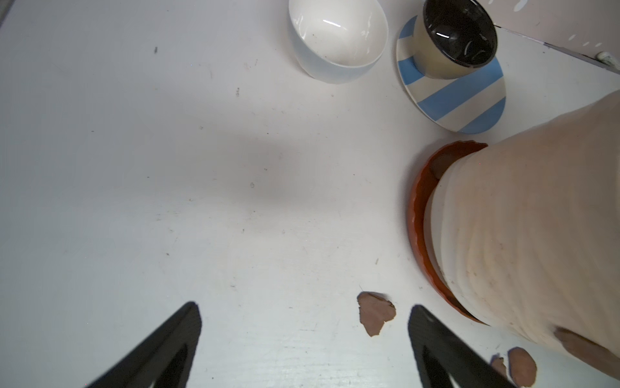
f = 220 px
Distance and direction, both horizontal and vertical, from the gripper's aim to the black bowl seen at 456,33? 217 mm right, 135 mm up.
can u tell if the blue-striped plate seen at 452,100 is left or right of gripper Right.
hmm, the small white bowl seen at 335,44... left of my hand or right? Right.
How far are the fingers' ends from the brown saucer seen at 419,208? About 227 mm.
Need depth of the small white bowl seen at 335,44 from the camera. About 291 mm.
How far forward along the gripper's pointing direction does the blue-striped plate sit relative to the gripper's fingertips? About 294 mm.
Approach-axis distance from fingertips to the black bowl seen at 456,33, please. About 312 mm.
